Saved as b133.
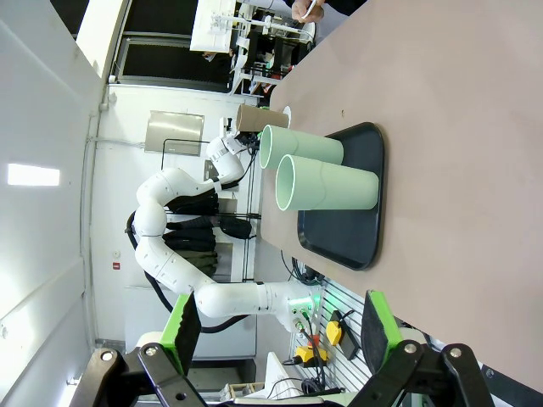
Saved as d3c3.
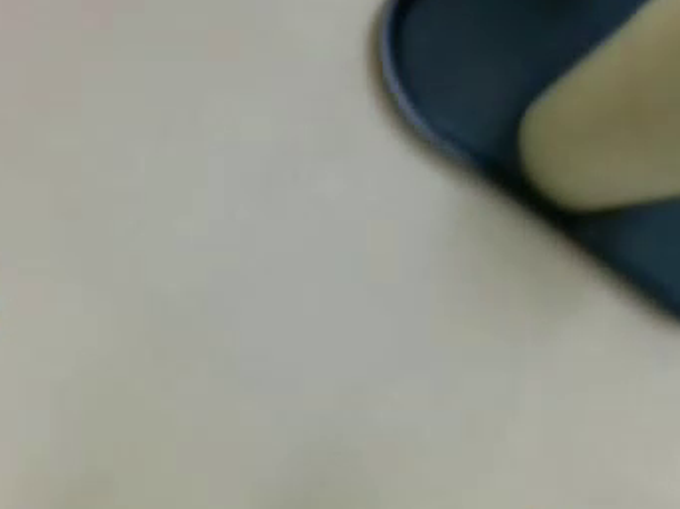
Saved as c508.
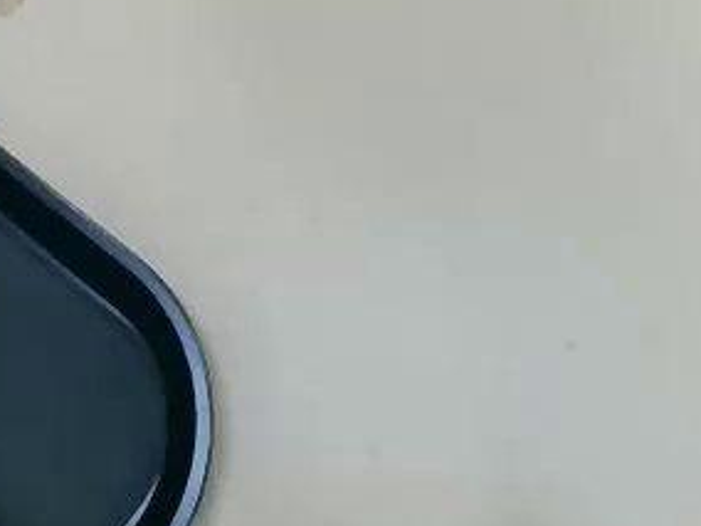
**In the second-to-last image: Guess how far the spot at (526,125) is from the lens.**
Around 35 centimeters

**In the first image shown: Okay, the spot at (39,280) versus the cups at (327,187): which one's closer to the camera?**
The cups at (327,187)

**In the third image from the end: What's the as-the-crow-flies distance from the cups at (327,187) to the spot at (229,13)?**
Around 312 centimeters

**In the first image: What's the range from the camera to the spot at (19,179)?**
Around 188 centimeters

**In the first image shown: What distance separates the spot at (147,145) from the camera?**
Around 395 centimeters

